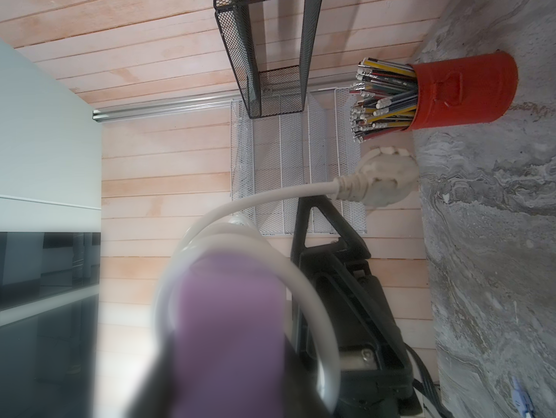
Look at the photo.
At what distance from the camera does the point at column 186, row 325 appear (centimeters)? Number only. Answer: 7.8
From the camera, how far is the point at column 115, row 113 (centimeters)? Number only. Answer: 75.6
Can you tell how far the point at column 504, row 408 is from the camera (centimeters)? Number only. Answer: 47.0
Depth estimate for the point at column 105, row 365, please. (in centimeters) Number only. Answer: 75.0
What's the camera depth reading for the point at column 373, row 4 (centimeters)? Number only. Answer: 51.7
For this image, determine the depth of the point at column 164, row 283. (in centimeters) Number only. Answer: 10.1
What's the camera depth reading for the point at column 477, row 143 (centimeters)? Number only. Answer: 47.4
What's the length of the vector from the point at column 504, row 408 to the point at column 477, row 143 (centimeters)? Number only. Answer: 37.2
